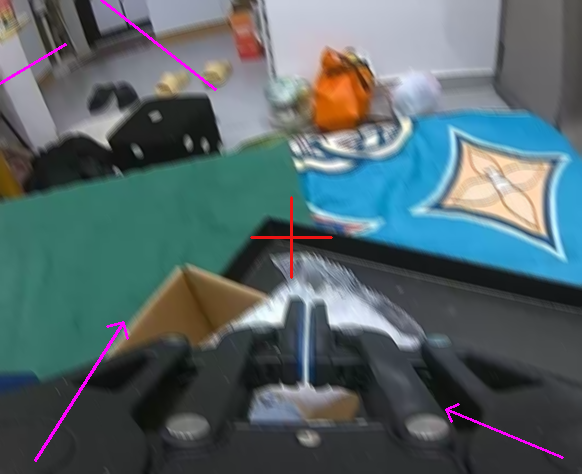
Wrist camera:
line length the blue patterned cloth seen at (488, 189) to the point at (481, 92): 4.2 feet.
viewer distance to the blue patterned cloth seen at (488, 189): 1.5 feet.
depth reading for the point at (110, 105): 6.1 feet.
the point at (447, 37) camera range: 4.4 feet.
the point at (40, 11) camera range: 7.3 feet.
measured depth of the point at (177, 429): 0.2 feet.
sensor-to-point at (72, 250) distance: 1.7 feet.
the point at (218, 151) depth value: 4.5 feet.
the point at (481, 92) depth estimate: 4.9 feet.
